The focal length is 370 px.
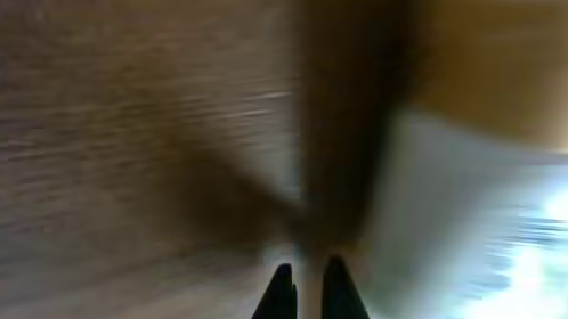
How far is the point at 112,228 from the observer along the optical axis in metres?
0.091

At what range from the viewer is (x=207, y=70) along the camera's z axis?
0.086 meters

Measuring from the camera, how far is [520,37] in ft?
0.225

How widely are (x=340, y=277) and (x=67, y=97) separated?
69 mm

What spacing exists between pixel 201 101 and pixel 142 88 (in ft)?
0.043

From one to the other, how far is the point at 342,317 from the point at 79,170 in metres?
0.064

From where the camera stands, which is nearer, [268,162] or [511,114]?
[511,114]

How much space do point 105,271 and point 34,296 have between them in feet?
0.051

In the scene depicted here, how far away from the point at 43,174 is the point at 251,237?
0.171 feet

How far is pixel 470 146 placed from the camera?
3.04 inches

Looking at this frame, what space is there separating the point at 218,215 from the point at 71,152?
0.038m

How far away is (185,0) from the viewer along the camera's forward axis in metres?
0.079

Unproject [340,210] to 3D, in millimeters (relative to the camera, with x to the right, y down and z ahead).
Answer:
(17, 15, 112)

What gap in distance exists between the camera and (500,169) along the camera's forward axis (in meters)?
0.075

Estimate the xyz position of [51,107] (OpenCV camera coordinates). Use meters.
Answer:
(-0.048, -0.011, 0.078)

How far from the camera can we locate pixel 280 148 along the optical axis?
3.90 inches

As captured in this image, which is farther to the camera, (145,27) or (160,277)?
(160,277)

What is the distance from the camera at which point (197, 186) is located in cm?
9.5

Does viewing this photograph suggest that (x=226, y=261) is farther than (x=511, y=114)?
Yes

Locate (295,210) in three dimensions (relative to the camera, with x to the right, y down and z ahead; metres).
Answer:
(0.004, 0.015, 0.108)

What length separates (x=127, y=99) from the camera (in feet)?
0.269
